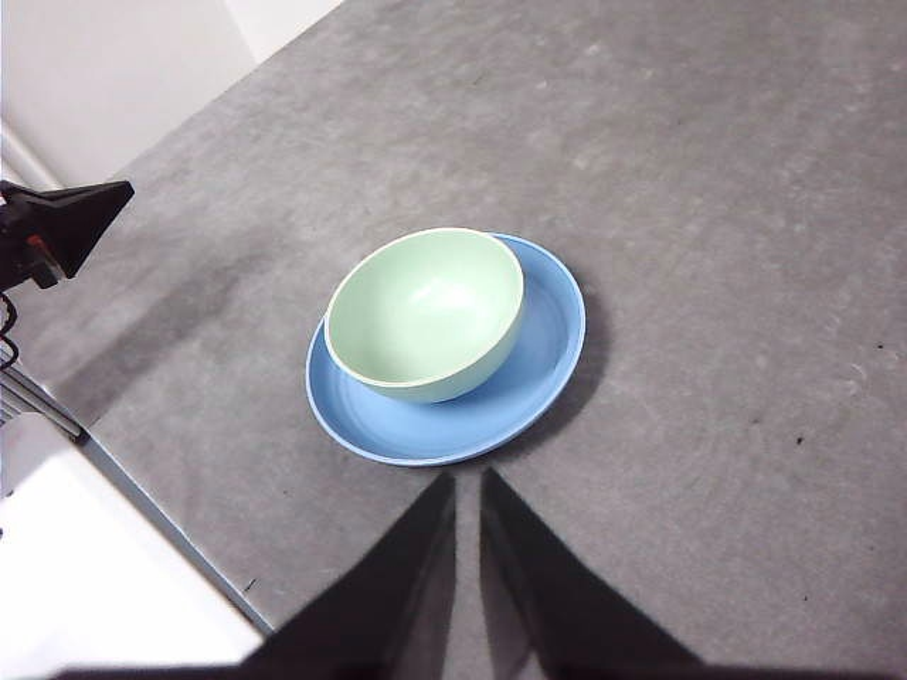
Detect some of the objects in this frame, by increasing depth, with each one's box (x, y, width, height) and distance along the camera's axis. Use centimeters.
1. blue plate: [306, 235, 279, 231]; 43.1 cm
2. light green bowl: [325, 228, 198, 174]; 47.2 cm

